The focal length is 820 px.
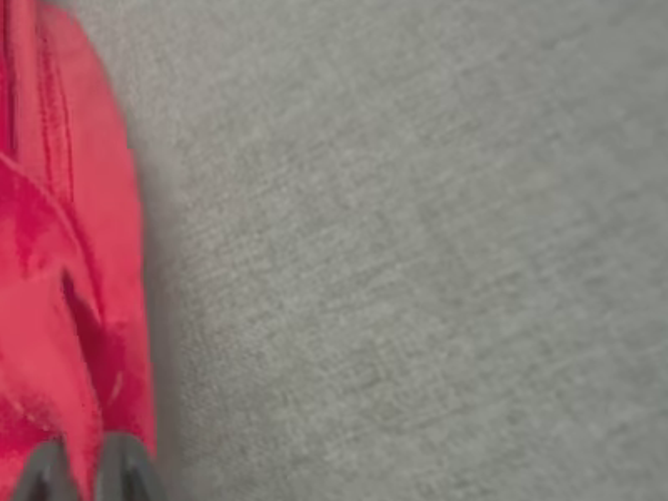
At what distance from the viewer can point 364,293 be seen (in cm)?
15.1

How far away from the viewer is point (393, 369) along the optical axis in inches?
5.53

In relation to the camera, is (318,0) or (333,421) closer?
(333,421)

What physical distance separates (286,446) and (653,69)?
0.283 feet

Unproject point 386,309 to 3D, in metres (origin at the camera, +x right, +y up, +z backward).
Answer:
(0.008, -0.010, -0.148)

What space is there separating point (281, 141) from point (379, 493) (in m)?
0.082

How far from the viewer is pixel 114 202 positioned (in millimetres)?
172

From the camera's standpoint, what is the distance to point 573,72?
16.7 centimetres

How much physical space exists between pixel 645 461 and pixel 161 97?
136mm

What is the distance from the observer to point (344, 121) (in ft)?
0.589

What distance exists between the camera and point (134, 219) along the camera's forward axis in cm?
16.8

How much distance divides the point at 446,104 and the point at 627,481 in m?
0.079

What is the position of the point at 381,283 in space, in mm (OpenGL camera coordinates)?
(7, -6, -151)

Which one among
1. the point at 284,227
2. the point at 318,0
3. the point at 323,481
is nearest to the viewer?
the point at 323,481

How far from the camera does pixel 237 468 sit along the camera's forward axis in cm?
13.7

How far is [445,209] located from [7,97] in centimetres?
11.5

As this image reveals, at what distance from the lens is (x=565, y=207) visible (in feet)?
0.491

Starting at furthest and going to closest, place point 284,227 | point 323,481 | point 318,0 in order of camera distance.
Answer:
point 318,0
point 284,227
point 323,481

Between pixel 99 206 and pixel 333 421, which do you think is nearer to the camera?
pixel 333 421

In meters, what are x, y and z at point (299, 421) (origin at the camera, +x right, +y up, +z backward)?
(-0.005, -0.028, -0.140)

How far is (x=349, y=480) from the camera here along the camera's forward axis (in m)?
0.131
